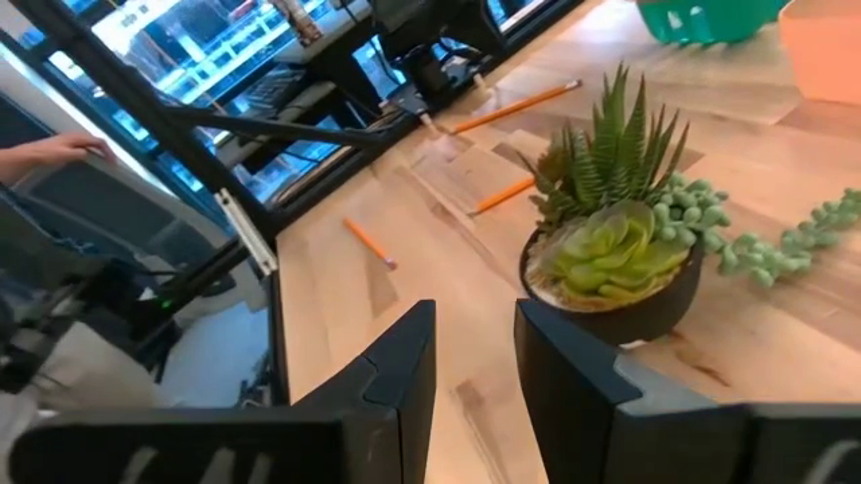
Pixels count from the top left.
To grasp the succulent at (608, 264), the gripper must open about 61 mm.
